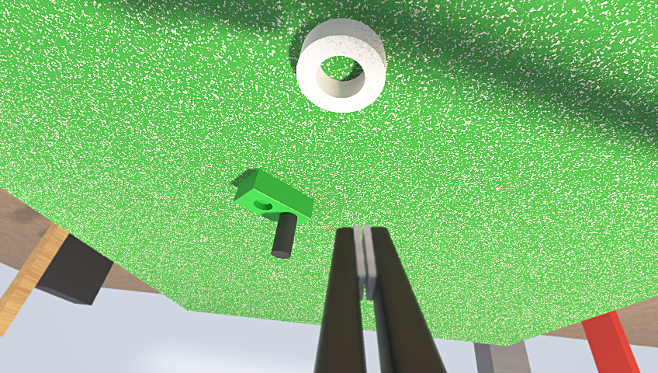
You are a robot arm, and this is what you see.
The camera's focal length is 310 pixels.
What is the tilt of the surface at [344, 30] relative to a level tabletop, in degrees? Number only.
90
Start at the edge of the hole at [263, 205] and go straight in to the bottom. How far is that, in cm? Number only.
0.8
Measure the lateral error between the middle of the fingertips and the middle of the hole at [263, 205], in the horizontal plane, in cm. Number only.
20.6
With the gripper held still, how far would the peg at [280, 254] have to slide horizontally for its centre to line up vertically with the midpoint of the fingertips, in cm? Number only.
21.4
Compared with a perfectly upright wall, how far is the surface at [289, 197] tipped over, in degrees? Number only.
0
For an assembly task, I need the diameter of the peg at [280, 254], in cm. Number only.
2.1
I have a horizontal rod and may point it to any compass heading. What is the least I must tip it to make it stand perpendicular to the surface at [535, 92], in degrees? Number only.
90
